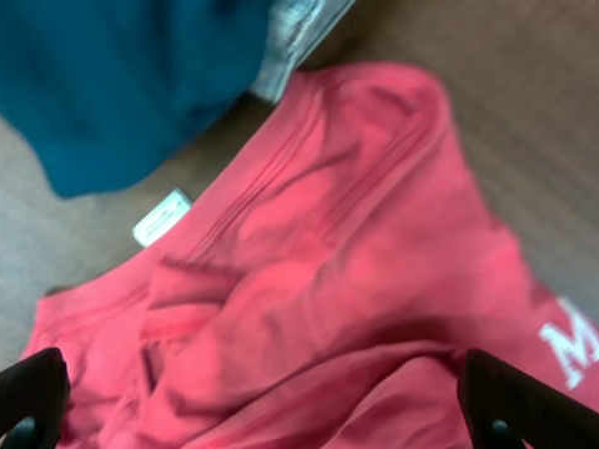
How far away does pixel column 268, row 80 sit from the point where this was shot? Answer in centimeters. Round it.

Approx. 16 centimeters.

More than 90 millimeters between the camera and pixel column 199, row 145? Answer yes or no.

Yes.

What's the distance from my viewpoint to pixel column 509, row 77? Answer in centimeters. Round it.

Approx. 21 centimeters.

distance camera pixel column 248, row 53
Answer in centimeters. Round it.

Approx. 13 centimeters.

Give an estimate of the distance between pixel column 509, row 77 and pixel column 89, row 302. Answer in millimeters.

Approx. 250 millimeters.

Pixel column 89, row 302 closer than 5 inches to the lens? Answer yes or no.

No.

